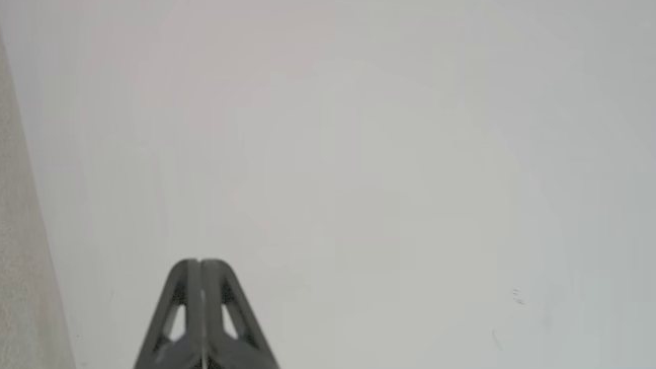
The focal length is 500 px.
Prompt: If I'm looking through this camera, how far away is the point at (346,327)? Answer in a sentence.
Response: The point at (346,327) lies at roughly 28.6 inches from the camera.

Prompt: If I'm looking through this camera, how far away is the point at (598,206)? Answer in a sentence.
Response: The point at (598,206) lies at roughly 26.1 inches from the camera.

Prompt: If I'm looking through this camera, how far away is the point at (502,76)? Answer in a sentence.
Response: The point at (502,76) lies at roughly 22.2 inches from the camera.

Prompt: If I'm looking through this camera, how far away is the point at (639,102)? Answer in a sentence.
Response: The point at (639,102) lies at roughly 23.5 inches from the camera.

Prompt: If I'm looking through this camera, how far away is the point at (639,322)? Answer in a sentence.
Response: The point at (639,322) lies at roughly 30.5 inches from the camera.

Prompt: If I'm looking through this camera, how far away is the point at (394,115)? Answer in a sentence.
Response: The point at (394,115) lies at roughly 22.7 inches from the camera.

